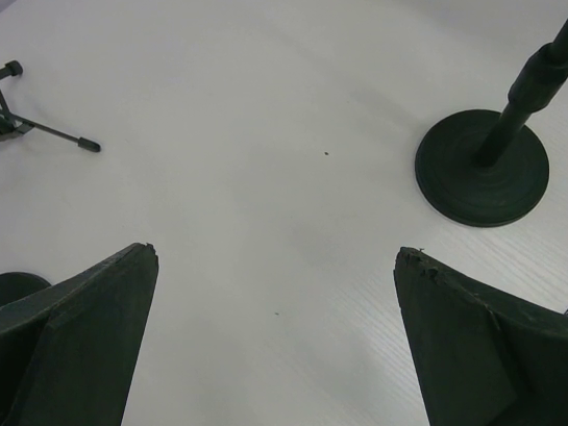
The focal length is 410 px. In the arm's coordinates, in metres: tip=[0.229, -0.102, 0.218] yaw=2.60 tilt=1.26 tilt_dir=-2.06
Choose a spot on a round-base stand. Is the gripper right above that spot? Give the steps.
Round-base stand: pixel (475, 196)
Where the gripper would land: (316, 316)
Gap right in the image ≈ 0.139 m
Gap up in the image ≈ 0.093 m
Image right, in the arm's axes = (cos(yaw), sin(yaw)) = (cos(2.60), sin(2.60)) = (-0.857, 0.516)
Image up, in the arm's axes = (-sin(yaw), cos(yaw)) = (-0.516, -0.857)
Move = gap right × image right + gap up × image up = 0.139 × (-0.857, 0.516) + 0.093 × (-0.516, -0.857) = (-0.167, -0.008) m
Goal = tip + move = (0.229, -0.102) + (-0.167, -0.008) = (0.062, -0.110) m
Distance to move = √((-0.167)² + (-0.008)²) = 0.167 m
Lined up (within 0.02 m)? 0.167 ≥ 0.02, so no
